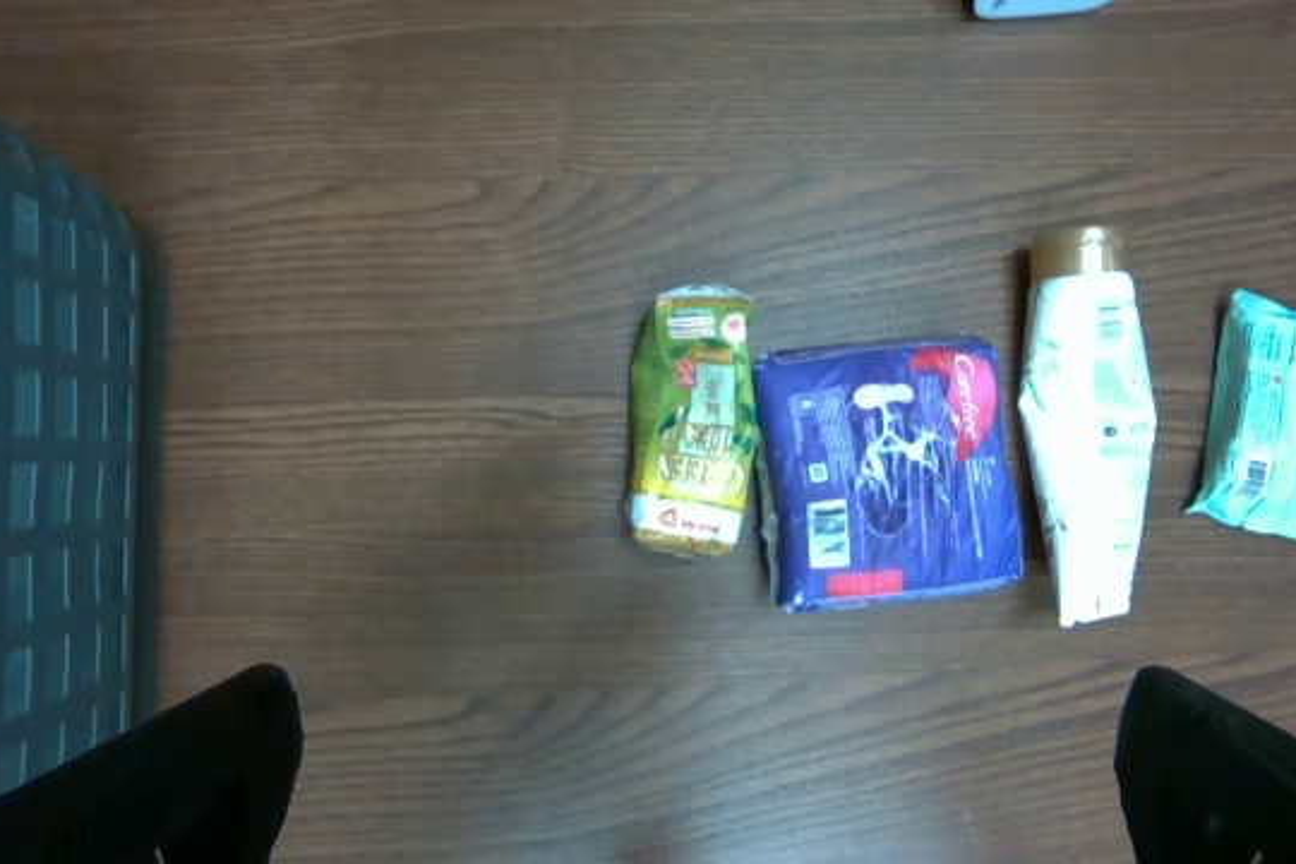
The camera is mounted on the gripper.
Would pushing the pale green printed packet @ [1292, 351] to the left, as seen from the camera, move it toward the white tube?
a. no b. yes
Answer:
b
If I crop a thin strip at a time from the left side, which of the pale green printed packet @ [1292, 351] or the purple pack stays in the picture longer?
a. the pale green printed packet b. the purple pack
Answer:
a
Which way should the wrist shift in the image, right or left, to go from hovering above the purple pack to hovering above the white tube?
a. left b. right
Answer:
b
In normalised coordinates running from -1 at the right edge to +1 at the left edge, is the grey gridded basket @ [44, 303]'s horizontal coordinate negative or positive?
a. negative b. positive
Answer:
b
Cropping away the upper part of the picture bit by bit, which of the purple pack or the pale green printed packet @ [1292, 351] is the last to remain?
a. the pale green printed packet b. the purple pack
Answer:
b
